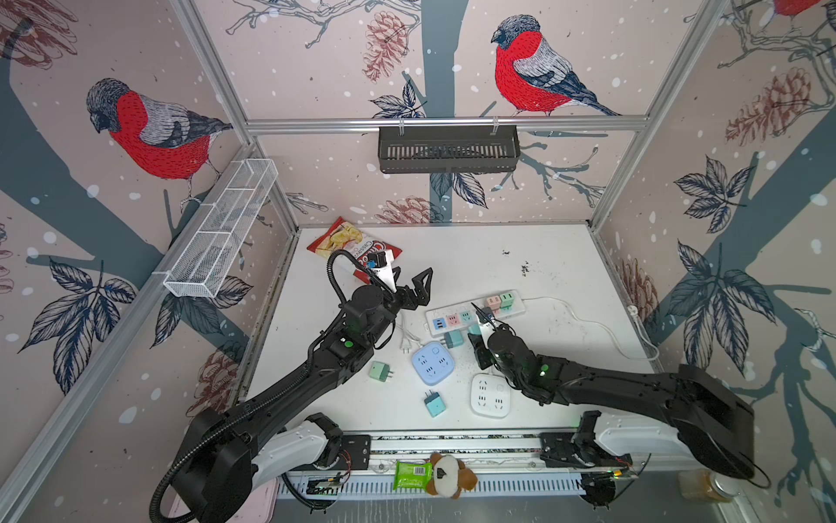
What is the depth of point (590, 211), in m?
1.233
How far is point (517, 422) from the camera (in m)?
0.797
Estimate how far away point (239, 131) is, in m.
0.936
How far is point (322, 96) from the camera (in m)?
0.912
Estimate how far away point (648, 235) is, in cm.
93.6
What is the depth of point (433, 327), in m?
0.929
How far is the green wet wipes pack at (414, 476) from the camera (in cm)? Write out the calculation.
Real size ≈ 8.5 cm
Edge pixels: (395, 475), (432, 476)
Size in the image = √((432 - 395)² + (476 - 475)²) = 37 px
Focal length ≈ 320 px
Distance = focal length · real size / size in the image = 320 · 8.5 / 37 = 73.5 cm
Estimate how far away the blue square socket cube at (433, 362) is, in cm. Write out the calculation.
Real size ≈ 11.0 cm
Edge pixels: (423, 343), (443, 380)
Size in the image = √((443 - 423)² + (380 - 343)²) = 42 px
Distance = focal length · real size / size in the image = 320 · 11.0 / 42 = 83.8 cm
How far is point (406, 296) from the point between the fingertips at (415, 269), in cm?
10.9
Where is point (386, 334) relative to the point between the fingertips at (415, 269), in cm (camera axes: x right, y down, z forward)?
-5.6, 13.1, -10.5
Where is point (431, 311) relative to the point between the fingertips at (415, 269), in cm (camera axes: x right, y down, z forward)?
4.1, 14.1, 20.1
